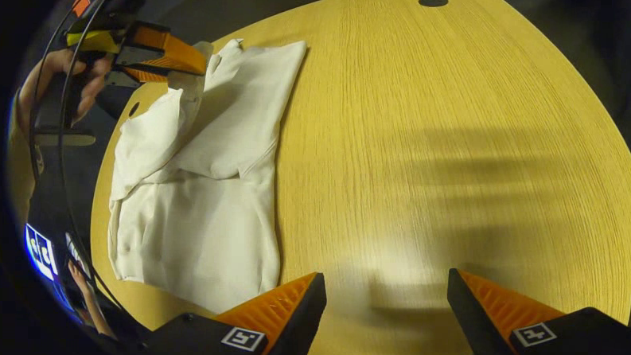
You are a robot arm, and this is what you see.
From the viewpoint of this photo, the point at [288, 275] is 9.1 inches away.
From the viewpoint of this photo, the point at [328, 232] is 9.0 inches away.
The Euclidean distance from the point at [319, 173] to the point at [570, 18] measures 29.5 inches.
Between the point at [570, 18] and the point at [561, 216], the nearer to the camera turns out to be the point at [561, 216].
